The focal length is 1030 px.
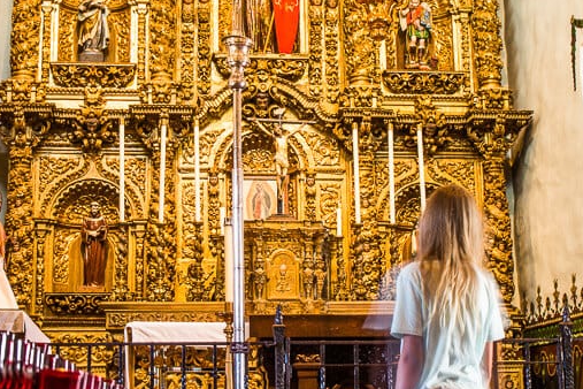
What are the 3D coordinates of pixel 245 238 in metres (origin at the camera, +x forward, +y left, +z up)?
(11.33, 0.51, -0.49)

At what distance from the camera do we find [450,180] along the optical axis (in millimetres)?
13276

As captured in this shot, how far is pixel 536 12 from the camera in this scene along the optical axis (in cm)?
1350

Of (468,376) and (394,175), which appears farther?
(394,175)

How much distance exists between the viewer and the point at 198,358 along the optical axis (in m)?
11.4

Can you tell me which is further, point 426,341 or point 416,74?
point 416,74

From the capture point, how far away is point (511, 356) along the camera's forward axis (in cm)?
1232

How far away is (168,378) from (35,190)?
296cm

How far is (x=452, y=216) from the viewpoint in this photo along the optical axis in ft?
11.3

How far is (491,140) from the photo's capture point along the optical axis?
1319cm

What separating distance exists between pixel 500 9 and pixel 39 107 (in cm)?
664

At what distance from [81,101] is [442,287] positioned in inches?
397

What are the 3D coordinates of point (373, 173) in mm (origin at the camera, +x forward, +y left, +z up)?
(12911, -1026, 268)

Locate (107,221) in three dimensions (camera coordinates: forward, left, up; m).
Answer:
(12.69, 2.28, -0.34)

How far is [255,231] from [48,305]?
2651mm

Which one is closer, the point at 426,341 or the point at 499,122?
the point at 426,341

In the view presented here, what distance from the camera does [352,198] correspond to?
1287cm

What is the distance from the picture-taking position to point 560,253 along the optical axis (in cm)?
1244

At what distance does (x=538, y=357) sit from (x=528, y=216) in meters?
1.85

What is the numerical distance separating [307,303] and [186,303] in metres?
1.44

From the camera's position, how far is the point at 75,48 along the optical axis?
13.2m
